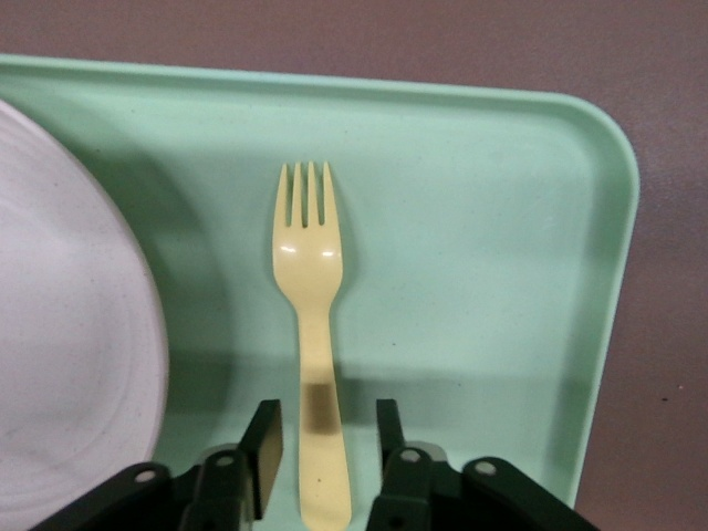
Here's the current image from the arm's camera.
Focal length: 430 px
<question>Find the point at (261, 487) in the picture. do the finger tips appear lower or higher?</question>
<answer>higher</answer>
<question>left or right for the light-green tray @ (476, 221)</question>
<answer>right</answer>
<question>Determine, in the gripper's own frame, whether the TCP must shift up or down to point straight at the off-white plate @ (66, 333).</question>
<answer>up</answer>
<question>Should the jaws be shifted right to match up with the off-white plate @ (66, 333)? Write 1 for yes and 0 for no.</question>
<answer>0</answer>
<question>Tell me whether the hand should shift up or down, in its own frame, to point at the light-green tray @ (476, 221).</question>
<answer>up</answer>
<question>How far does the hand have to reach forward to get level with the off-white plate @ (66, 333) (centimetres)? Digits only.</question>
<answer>2.2</answer>
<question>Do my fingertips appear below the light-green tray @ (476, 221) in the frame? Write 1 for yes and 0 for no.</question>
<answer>1</answer>
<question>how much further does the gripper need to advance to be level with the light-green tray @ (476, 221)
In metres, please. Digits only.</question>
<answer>0.010</answer>
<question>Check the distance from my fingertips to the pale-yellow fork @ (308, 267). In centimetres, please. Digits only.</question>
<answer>6.0</answer>
